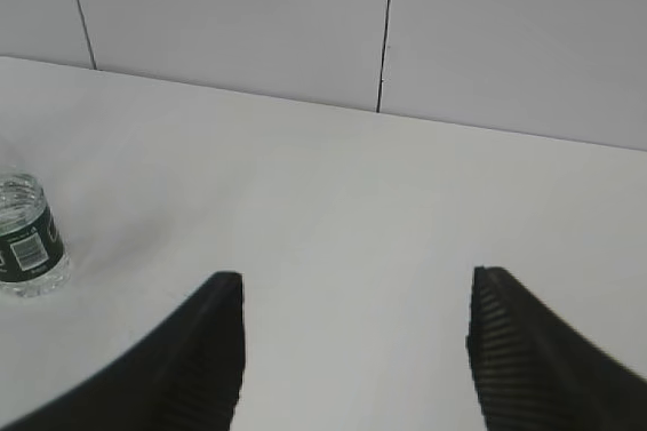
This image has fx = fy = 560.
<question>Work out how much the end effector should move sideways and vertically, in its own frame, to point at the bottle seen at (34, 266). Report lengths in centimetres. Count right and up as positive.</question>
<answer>[-25.8, -16.9]</answer>
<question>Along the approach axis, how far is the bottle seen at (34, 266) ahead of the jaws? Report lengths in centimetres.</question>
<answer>30.0</answer>
